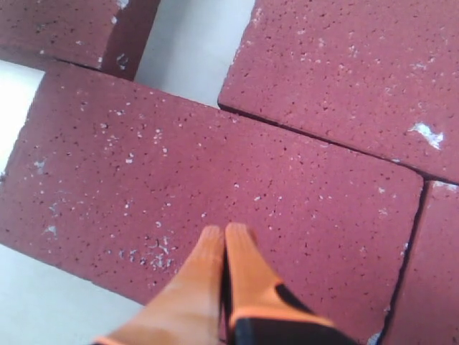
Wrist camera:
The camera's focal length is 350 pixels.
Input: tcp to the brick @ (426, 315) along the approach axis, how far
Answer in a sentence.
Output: Counting only the direction the gripper points, the brick @ (426, 315) is ahead of the jaw tips by 37 mm.
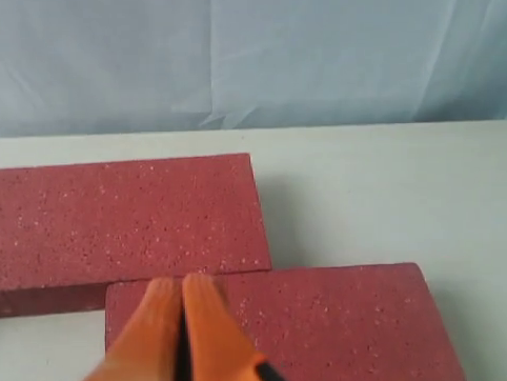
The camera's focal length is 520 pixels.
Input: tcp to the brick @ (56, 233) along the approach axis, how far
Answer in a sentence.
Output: Counting only the direction the gripper points, the brick @ (56, 233) is ahead of the jaw tips by 267 mm.
